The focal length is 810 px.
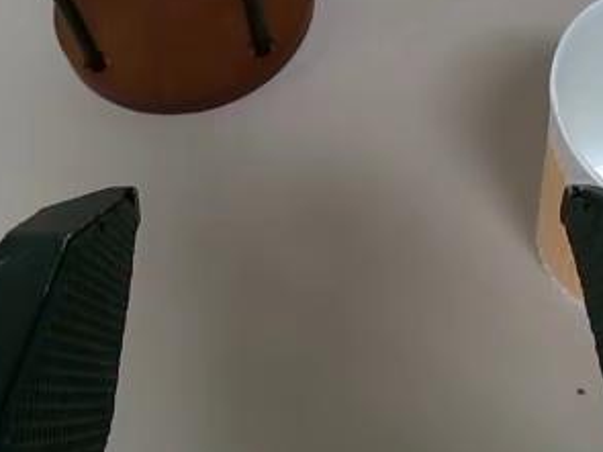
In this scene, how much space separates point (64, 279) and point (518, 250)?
21.4 cm

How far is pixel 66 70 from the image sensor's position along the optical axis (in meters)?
0.320

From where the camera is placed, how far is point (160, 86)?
0.985 feet

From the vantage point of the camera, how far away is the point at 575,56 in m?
0.213

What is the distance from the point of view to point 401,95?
0.979 ft

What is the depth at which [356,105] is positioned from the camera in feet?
0.980

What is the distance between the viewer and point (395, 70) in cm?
30.3

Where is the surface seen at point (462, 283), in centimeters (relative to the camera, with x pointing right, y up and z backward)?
(5.2, -1.8, -26.6)

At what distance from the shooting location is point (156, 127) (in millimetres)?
305

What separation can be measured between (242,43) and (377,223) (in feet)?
0.288

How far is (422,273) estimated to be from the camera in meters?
0.269

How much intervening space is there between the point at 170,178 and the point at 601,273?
215 millimetres

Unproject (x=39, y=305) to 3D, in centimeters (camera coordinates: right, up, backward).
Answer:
(-2.3, -0.7, -7.0)

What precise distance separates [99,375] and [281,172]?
20.9 cm

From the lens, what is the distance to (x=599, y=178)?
0.189 m

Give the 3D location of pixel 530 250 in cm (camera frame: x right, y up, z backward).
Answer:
(7.4, -0.8, -26.8)
